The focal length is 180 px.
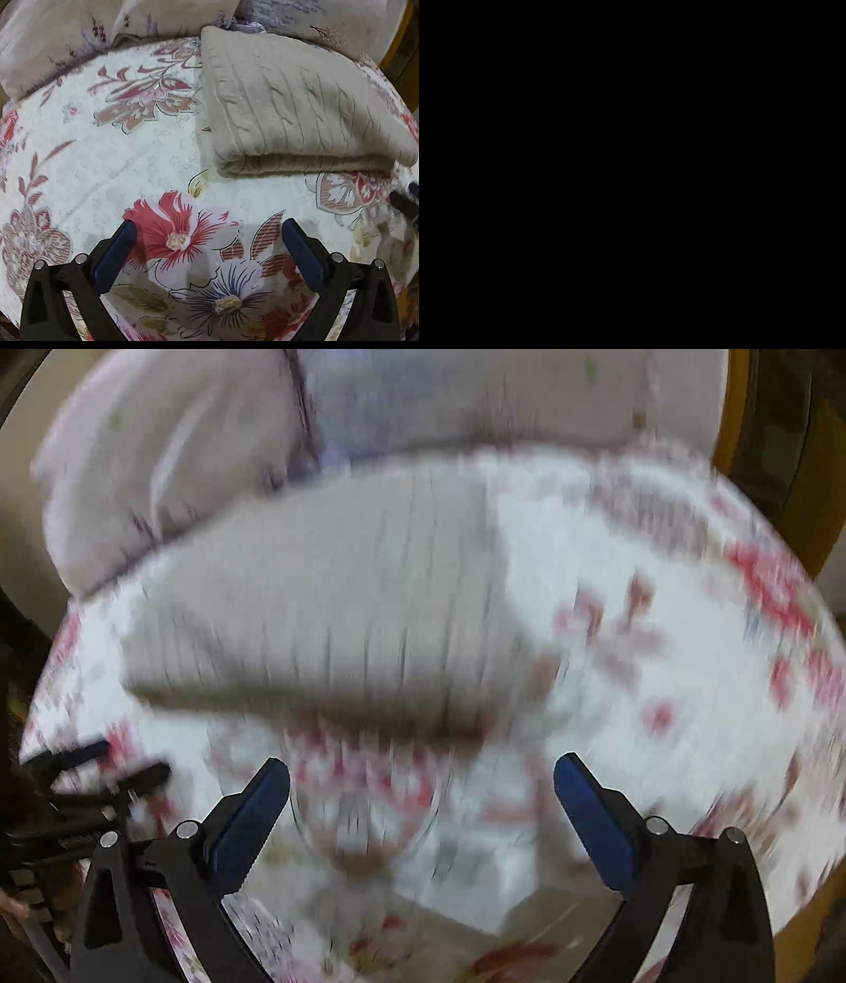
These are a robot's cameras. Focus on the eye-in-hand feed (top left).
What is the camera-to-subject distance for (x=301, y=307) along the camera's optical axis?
3.23 inches

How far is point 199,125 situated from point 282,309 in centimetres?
16.0

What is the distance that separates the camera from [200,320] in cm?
8.2

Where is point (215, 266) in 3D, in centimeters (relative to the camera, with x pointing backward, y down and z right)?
(-10.0, 6.1, 0.4)

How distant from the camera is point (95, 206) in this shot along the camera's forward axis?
0.376ft

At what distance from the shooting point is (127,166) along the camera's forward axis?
0.429 ft

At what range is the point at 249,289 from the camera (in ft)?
0.303

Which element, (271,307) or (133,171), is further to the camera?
(133,171)

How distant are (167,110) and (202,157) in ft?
0.209

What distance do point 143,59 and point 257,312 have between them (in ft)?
1.047

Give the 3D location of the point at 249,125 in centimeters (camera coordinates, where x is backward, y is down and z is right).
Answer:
(-10.6, -2.8, 2.5)

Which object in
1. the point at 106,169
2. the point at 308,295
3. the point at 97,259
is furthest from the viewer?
the point at 106,169

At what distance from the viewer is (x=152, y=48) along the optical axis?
0.229 metres

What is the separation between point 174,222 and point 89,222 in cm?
7.0

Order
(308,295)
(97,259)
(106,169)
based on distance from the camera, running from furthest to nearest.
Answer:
(106,169) → (308,295) → (97,259)

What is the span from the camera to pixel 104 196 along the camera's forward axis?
4.67 inches

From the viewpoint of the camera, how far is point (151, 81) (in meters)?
0.181

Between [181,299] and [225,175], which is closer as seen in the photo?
[181,299]

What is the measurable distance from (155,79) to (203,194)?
0.500 ft

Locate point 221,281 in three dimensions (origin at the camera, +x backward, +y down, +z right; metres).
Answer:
(-0.095, 0.070, 0.007)

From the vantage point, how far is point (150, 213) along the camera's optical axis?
0.376 feet

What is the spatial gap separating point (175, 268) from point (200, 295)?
2.4 cm

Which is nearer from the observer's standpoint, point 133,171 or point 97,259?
point 97,259
